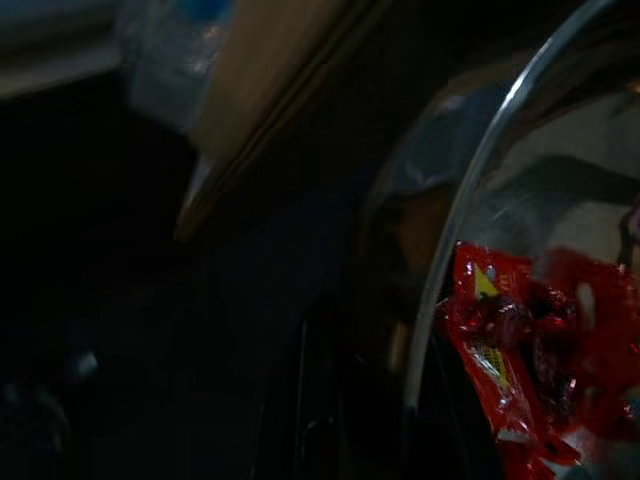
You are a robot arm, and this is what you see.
Question: How far does the point at <586, 177> sit from the point at <595, 119> in cm? Digits only.
Answer: 2.4

Question: For my depth test, please say which of the point at <299, 451> and the point at <614, 430> is the farther object.
Answer: point at <614, 430>

Question: what depth is the point at <589, 405> at
Use cm. Digits only.
Answer: 13.4

Question: Less than 10cm between the lens and the point at <566, 193>?
Answer: no

Question: Is the point at <595, 119> farther from the camera than the point at <531, 217>?
Answer: no

